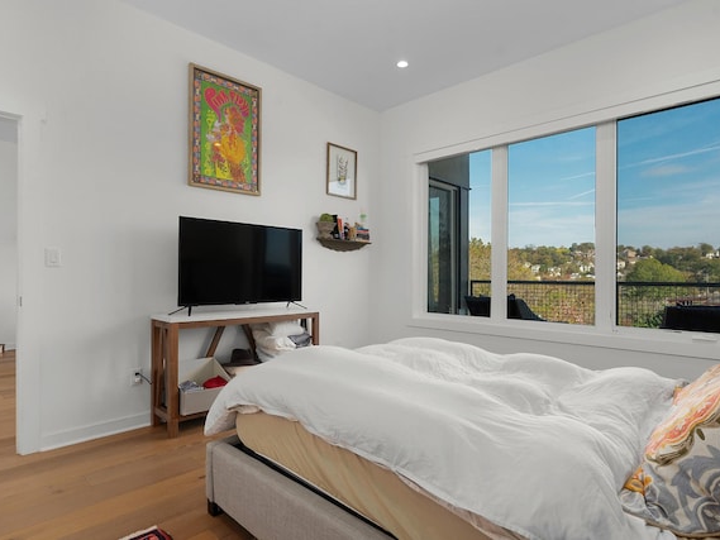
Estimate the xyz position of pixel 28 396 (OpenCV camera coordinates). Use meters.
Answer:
(-1.92, 0.73, 2.45)

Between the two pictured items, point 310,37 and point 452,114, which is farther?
point 452,114

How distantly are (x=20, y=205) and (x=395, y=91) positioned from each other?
10.2 feet

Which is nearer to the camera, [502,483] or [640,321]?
[502,483]

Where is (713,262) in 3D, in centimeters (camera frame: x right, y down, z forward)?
(219, -5, 265)

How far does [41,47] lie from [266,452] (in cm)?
267

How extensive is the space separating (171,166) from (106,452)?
1.89 m

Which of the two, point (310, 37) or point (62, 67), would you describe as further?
point (310, 37)

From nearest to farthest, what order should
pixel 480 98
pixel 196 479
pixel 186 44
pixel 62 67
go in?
pixel 196 479 → pixel 62 67 → pixel 186 44 → pixel 480 98

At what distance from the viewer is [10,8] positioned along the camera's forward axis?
239 centimetres

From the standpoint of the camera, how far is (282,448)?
149 cm

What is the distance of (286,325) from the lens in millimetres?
3318

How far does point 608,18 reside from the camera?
2.85m

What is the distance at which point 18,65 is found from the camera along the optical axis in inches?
95.3

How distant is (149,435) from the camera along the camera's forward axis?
2.74 metres

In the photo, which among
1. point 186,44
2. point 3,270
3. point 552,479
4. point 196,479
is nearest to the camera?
point 552,479

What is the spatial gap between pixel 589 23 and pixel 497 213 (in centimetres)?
147

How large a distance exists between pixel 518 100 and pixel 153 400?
3.55 meters

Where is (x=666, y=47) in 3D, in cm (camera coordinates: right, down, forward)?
(197, -143, 275)

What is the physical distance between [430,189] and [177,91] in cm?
239

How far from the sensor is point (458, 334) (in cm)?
382

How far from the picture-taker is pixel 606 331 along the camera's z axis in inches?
120

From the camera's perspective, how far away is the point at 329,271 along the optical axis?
4.10 metres
